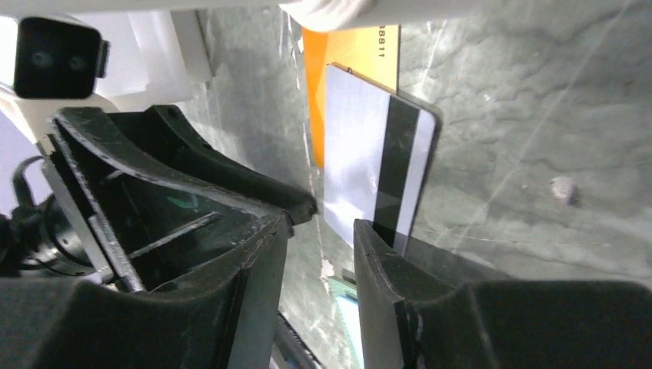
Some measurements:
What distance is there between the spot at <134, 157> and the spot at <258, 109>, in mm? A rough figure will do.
75
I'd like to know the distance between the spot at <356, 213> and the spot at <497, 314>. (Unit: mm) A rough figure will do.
123
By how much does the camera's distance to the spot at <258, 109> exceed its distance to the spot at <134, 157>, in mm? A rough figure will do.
45
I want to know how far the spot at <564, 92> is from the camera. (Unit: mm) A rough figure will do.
70
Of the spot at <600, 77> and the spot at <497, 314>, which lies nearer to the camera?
spot at <497, 314>
